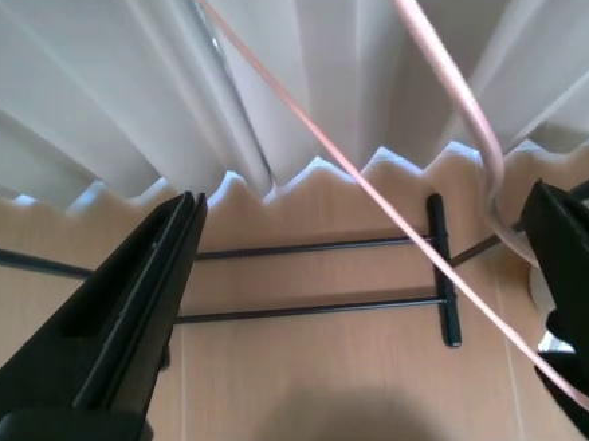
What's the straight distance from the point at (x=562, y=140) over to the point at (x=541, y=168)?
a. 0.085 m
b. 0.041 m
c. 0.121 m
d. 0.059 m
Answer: c
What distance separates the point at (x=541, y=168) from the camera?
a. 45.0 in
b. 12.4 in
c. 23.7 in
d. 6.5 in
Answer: a
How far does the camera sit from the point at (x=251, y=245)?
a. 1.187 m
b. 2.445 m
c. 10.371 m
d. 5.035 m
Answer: a
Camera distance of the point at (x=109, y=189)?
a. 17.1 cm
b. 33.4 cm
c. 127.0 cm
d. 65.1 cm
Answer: c
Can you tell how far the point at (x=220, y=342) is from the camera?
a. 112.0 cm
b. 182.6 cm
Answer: a
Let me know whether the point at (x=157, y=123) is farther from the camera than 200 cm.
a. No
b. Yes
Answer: a
